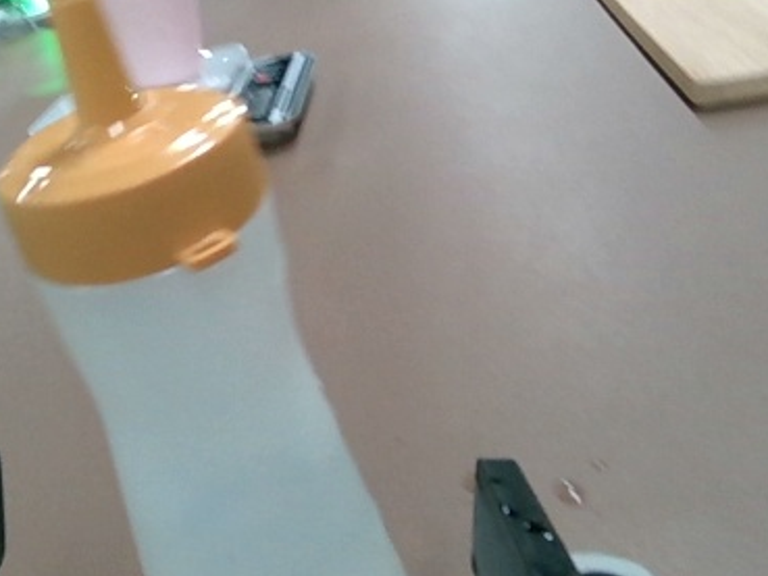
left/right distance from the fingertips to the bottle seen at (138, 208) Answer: Estimate: 0.017 meters to the left.
